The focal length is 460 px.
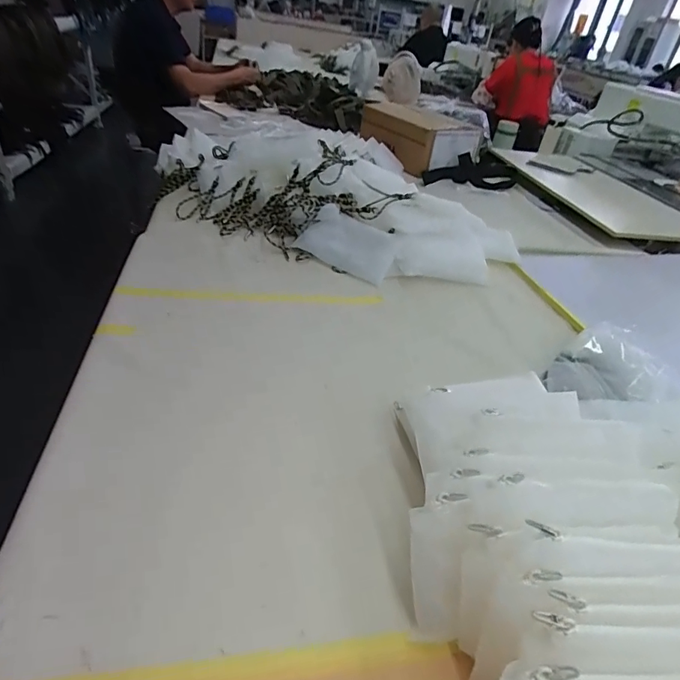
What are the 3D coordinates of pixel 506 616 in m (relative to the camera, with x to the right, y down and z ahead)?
(0.125, 0.207, 0.344)

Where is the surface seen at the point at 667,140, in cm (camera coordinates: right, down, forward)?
(123.6, -75.5, 173.2)

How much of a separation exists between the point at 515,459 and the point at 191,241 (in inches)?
29.16

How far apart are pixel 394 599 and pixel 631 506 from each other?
0.23 meters

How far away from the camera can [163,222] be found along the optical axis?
0.92 m

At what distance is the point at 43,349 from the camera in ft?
6.04

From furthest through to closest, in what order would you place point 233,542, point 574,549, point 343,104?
point 343,104, point 233,542, point 574,549

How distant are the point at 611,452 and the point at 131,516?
0.51 metres

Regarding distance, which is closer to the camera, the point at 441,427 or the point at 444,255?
the point at 441,427

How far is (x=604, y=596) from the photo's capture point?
0.35 metres

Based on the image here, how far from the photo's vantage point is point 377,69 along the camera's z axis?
2569 mm

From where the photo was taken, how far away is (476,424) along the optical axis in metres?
0.48

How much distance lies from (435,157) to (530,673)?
1384 millimetres

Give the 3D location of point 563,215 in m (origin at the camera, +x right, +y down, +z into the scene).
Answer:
(0.650, -0.362, 1.336)

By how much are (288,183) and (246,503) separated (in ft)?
2.27

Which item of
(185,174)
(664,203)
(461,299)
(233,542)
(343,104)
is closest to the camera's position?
(233,542)

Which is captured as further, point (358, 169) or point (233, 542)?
point (358, 169)

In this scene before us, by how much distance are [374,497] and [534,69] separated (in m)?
2.68

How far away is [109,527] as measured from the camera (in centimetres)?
45.9

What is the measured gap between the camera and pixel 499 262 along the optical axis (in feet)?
3.26

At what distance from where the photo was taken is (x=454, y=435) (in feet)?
1.55

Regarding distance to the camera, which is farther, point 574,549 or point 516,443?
point 516,443

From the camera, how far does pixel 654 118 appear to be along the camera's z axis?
5.708ft
